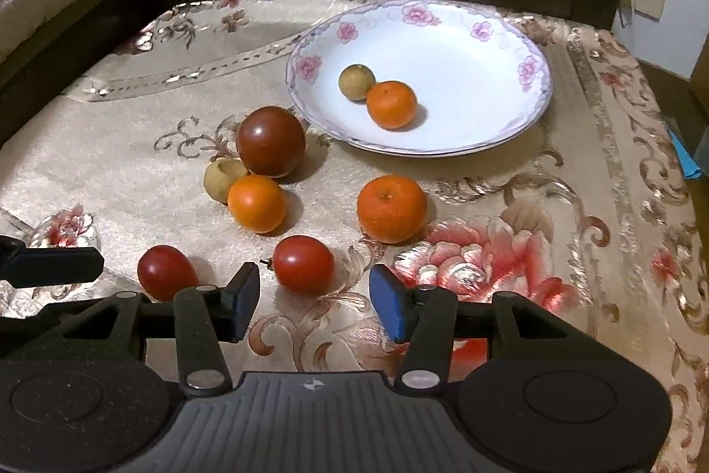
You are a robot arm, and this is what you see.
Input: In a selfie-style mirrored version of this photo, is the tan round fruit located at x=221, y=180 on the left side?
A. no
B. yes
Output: A. no
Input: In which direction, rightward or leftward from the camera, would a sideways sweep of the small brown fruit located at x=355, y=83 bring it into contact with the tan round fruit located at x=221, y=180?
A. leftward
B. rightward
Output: A. leftward
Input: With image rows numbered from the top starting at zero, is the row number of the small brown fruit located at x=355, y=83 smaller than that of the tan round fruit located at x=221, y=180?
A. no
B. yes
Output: B. yes
